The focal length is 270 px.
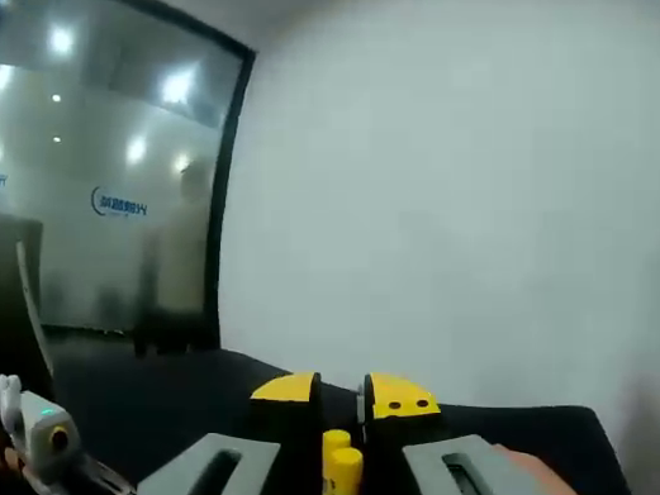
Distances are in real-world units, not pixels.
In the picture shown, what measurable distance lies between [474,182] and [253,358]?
86.2 cm

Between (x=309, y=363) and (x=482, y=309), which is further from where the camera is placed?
(x=309, y=363)

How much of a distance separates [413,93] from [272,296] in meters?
0.727

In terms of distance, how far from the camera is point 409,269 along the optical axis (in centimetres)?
56.8

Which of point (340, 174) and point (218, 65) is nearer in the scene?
point (340, 174)

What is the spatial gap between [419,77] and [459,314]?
609 mm

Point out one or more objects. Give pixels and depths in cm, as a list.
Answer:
- white wall (502, 200): 45.4 cm
- small yellow glue stick (342, 472): 17.8 cm

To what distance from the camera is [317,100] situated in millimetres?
815

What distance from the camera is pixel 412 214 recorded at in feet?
1.892

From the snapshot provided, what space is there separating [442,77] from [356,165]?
34.1cm

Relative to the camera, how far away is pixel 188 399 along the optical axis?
470 mm

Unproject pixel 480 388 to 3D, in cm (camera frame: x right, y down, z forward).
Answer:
(30.5, 29.1, 43.2)

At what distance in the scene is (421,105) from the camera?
584 mm

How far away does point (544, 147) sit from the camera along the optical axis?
0.393 metres

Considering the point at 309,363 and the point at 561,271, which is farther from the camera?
the point at 309,363

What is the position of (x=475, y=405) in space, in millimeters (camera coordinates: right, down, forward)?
(299, 333, 428)

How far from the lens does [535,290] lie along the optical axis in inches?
15.49

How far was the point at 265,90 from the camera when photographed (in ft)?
3.415
